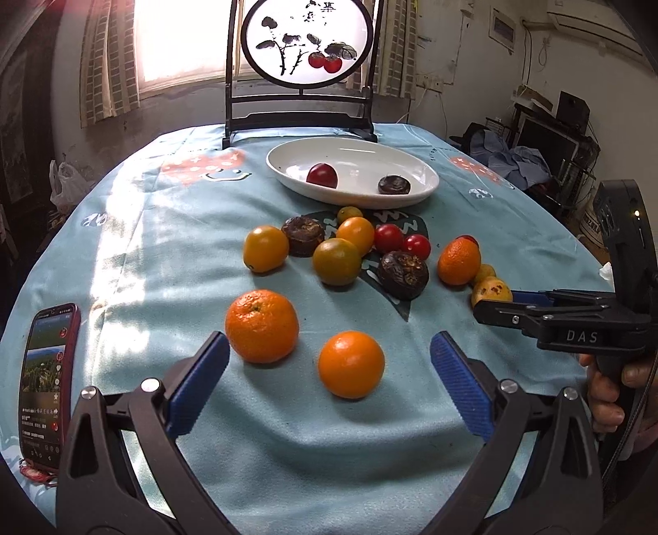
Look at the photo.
Operator: Range to the bench seen at (136, 264) (centimeters)?
Robot: Roughly 19.8 cm from the viewpoint.
Operator: Looking at this photo, what's the depth of the smooth orange seen at (351, 364) (centimeters)?
Robot: About 12.4 cm from the camera.
Operator: How far away from the viewer does the dimpled mandarin seen at (261, 325) sit (centimeters)?
Robot: Somewhere near 13.3 cm.
Operator: Which one is more in the foreground, pixel (471, 96) or pixel (150, 337)?
Robot: That's pixel (150, 337).
Operator: Range to pixel (493, 127) (centimeters)?
Robot: The camera is 118.5 cm from pixel (493, 127).
Operator: How far is pixel (241, 320) from me, looking through this camera (centimeters)?
Robot: Roughly 13.3 cm from the viewpoint.
